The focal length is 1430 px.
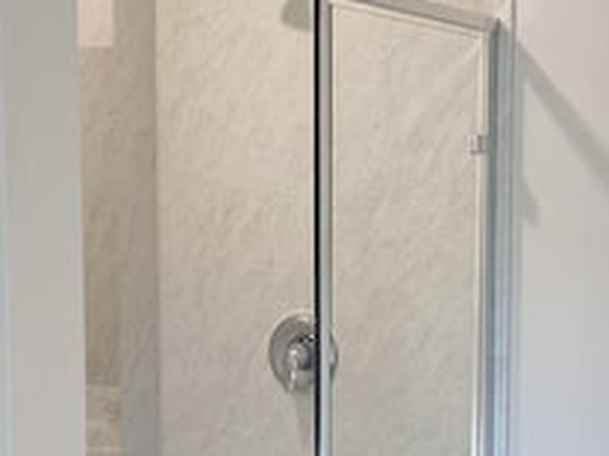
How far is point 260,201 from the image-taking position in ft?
8.75

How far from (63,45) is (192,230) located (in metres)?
1.25

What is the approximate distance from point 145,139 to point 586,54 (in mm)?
866

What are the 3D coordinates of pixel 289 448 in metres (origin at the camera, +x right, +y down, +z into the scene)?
(-0.03, 0.42, 2.68)

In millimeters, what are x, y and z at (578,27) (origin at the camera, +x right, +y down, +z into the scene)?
(529, -385, 2766)

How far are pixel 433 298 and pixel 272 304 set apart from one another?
35cm

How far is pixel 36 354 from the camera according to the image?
137 cm

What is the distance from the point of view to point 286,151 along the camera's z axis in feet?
8.69

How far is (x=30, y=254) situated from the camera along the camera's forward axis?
1.36 metres

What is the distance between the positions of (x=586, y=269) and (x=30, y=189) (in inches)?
64.0

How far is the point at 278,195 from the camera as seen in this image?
2.65m

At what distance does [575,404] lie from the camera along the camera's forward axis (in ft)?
9.13

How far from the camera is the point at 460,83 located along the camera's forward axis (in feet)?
9.21

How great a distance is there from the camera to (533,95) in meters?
2.81

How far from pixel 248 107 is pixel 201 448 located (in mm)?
651

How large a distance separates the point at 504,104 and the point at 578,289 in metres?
0.40

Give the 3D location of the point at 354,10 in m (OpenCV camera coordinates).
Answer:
(0.09, -0.39, 2.62)

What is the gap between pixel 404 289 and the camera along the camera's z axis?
9.12 feet
